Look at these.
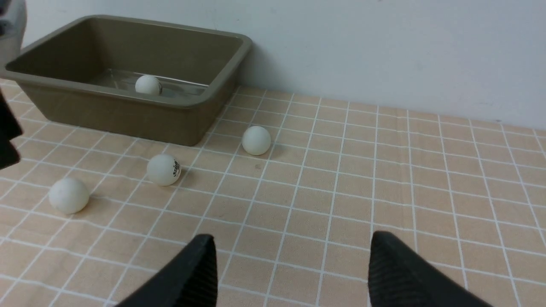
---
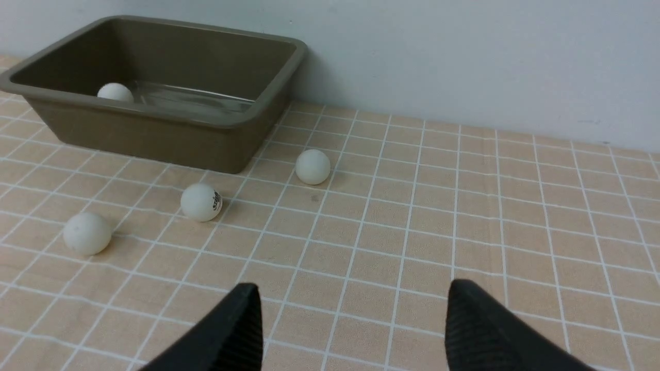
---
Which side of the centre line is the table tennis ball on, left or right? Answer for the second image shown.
Left
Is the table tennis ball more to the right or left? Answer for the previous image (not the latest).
Left
